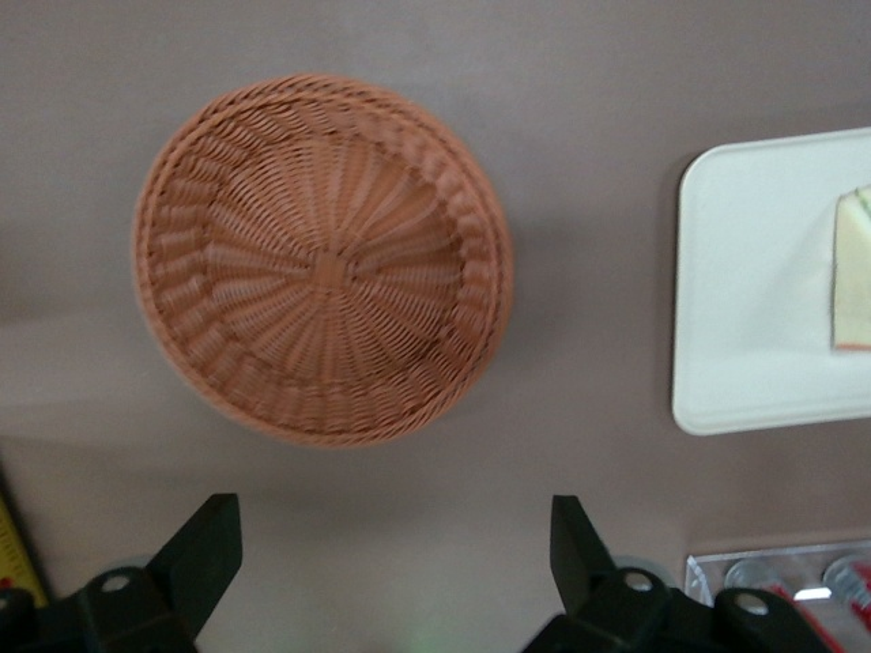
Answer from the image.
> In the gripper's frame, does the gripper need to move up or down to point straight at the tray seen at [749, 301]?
Up
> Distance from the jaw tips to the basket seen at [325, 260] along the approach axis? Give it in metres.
0.296 metres
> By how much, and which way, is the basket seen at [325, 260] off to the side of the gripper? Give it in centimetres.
Left: 8.1 centimetres
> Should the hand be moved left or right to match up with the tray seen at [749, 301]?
Right
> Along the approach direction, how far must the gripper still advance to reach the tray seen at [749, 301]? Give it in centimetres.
31.6 centimetres
